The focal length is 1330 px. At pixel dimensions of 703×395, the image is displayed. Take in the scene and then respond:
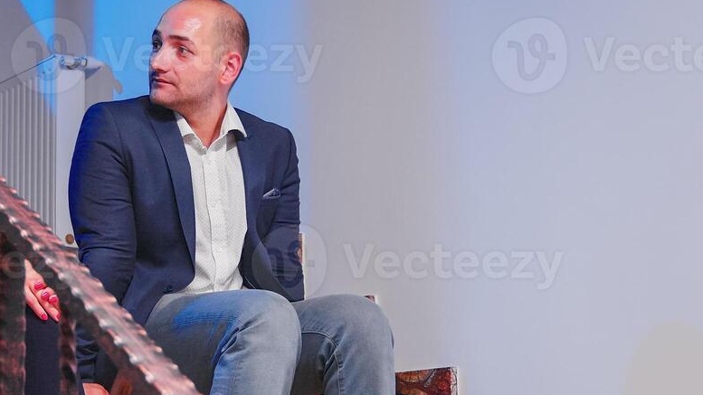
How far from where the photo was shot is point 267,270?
2714mm

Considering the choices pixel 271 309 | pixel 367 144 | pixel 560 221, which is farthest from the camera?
pixel 367 144

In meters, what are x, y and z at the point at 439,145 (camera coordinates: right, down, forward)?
(0.21, -0.12, 3.22)

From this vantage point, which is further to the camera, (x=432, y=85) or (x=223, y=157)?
(x=432, y=85)

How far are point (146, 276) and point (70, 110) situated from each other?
82.8 inches

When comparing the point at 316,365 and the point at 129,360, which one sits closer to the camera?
the point at 129,360

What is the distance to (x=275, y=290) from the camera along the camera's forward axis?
274 cm

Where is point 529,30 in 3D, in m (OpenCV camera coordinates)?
(0.40, -0.37, 3.07)

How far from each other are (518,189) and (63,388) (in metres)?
1.93

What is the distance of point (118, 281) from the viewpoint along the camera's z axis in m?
2.56

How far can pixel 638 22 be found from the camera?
283cm

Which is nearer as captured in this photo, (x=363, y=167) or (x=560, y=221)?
(x=560, y=221)

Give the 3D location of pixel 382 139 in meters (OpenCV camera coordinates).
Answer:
(0.08, -0.14, 3.38)

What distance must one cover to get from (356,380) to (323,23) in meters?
1.43

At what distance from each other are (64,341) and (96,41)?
3540 mm

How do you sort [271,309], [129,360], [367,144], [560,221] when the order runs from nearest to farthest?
[129,360] < [271,309] < [560,221] < [367,144]

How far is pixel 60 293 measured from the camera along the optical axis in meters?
1.19

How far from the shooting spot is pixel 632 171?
109 inches

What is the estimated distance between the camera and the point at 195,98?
2.71m

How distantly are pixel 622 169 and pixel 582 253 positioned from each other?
195 millimetres

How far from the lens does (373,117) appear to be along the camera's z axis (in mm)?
3416

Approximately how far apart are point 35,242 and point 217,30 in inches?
61.0

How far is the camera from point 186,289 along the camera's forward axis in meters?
2.63
